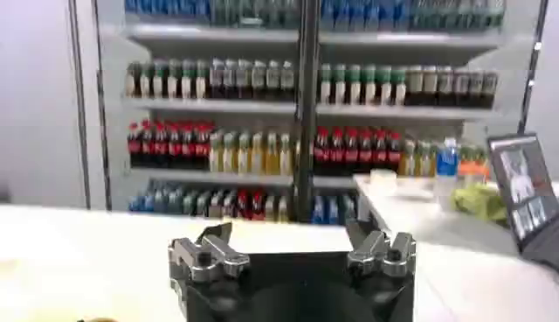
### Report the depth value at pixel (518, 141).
71.7 cm.

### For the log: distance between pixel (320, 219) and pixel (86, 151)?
180.0 cm.

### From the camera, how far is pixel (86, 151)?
211.1 cm.

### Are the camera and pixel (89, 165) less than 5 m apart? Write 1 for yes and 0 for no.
1

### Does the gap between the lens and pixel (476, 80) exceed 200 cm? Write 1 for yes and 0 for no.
0

